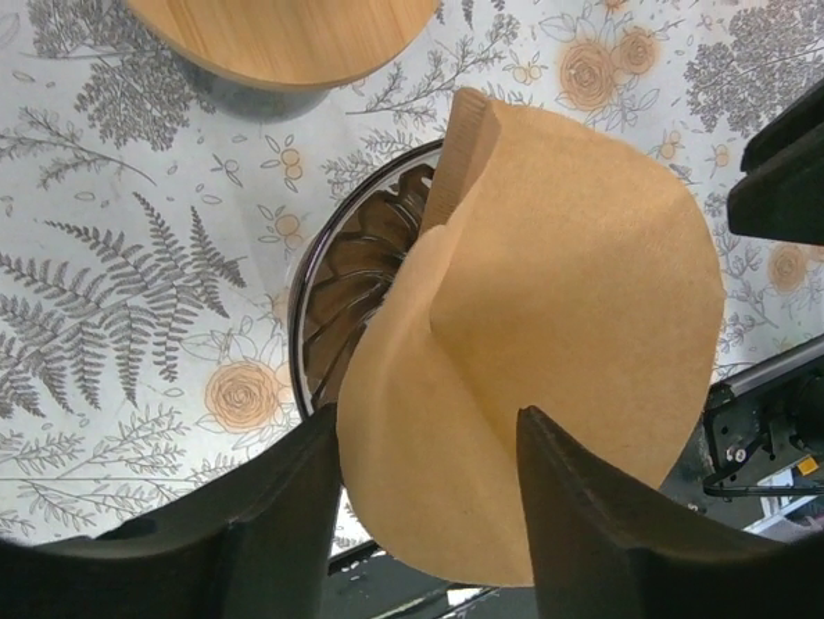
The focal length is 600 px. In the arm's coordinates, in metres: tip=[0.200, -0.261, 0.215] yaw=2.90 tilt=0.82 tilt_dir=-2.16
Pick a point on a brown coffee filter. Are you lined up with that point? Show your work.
Brown coffee filter: at (545, 319)
Spot straight below the gripper: (432, 414)
Error right in the picture ≈ 0.023 m
Error up in the picture ≈ 0.024 m
Picture right, in the arm's axes = (cos(yaw), sin(yaw)) = (cos(2.90), sin(2.90)) = (-0.971, 0.239)
Picture up, in the arm's axes = (-sin(yaw), cos(yaw)) = (-0.239, -0.971)
Move = error right × picture right + error up × picture up = 0.023 × (-0.971, 0.239) + 0.024 × (-0.239, -0.971) = (-0.028, -0.018) m
Goal = tip + move = (0.200, -0.261) + (-0.028, -0.018) = (0.172, -0.279) m
Length of the move = √((-0.028)² + (-0.018)²) = 0.033 m
Lined up (within 0.02 m)? 0.033 ≥ 0.02, so no
